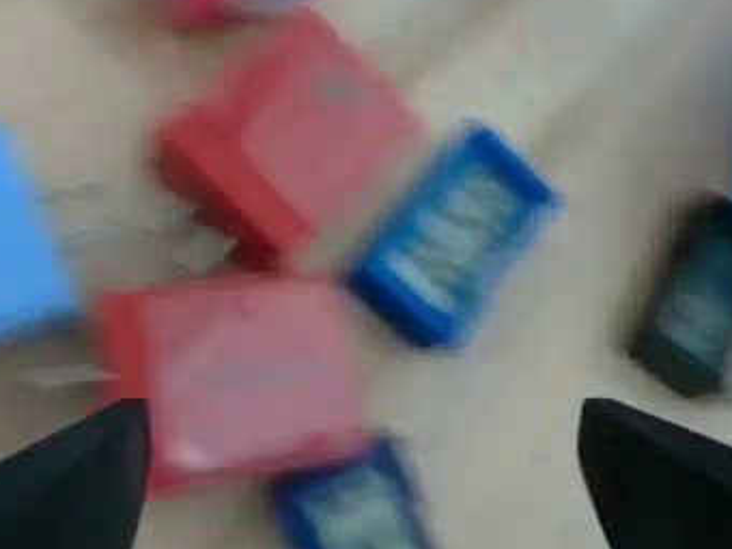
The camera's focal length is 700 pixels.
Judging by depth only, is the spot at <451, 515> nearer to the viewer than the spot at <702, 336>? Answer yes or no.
yes

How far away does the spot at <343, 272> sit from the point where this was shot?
7.7 inches

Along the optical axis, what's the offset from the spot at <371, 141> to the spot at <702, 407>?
2.3 inches

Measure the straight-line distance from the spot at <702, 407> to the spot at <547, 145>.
3.9 inches

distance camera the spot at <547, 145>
9.4 inches

